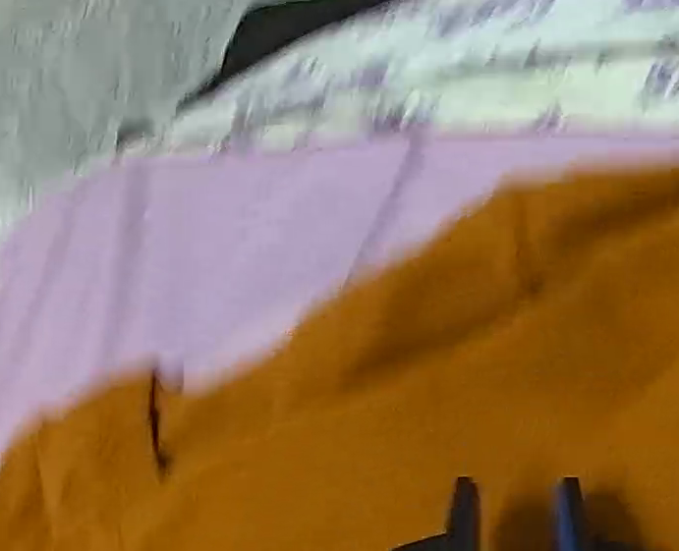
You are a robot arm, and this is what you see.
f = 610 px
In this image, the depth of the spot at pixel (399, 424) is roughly 0.156 meters.
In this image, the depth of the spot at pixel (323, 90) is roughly 0.345 meters.
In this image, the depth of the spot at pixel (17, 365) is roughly 0.403 meters.
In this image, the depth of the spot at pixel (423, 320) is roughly 0.162 meters.
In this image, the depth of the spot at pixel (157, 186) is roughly 0.436 meters.
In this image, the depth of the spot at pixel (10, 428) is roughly 0.350 meters.
